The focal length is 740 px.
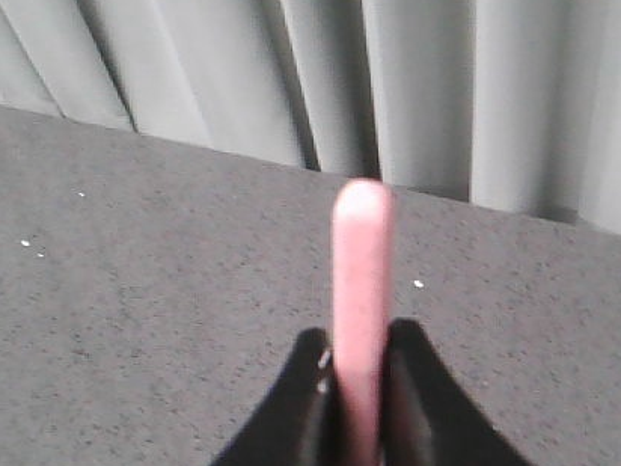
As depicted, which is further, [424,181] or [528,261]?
[424,181]

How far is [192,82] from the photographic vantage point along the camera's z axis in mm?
685

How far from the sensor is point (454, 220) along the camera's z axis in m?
0.612

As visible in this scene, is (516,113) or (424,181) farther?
(424,181)

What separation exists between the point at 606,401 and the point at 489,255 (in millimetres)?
146

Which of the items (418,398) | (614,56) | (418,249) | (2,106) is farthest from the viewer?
(2,106)

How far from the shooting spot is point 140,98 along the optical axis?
0.754 meters

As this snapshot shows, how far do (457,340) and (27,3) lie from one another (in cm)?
49.7

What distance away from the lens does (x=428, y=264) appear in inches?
22.84

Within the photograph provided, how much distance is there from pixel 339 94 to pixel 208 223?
6.33 inches

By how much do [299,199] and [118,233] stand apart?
0.526 feet

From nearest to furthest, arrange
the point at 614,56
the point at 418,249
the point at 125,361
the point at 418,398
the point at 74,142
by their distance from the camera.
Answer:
the point at 418,398 < the point at 614,56 < the point at 125,361 < the point at 418,249 < the point at 74,142

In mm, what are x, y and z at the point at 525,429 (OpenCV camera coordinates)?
(134, 121, 466)

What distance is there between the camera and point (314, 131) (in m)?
0.674

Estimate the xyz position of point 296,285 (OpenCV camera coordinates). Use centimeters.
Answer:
(-1.1, 4.1, 58.4)

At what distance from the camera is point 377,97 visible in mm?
617

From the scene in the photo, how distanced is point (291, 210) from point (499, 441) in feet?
1.887

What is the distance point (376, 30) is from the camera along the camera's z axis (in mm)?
568

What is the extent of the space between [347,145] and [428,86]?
104 millimetres

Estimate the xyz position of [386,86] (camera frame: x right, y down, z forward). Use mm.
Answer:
(63, -120, 602)

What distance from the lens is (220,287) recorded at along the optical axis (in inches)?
23.44

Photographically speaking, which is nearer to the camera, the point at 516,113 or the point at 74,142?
the point at 516,113

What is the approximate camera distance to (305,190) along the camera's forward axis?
668 mm
